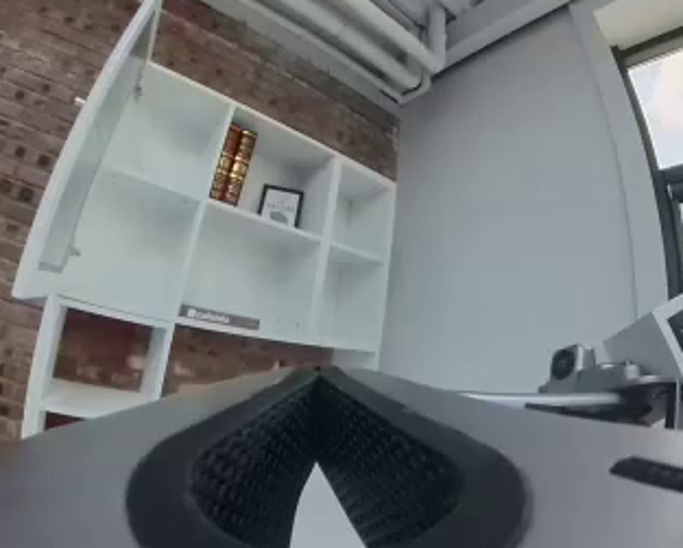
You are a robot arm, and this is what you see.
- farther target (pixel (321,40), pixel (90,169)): Pixel (321,40)
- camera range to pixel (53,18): 688 millimetres
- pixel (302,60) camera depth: 1371 millimetres
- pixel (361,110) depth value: 1603 millimetres
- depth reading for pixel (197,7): 1035 millimetres
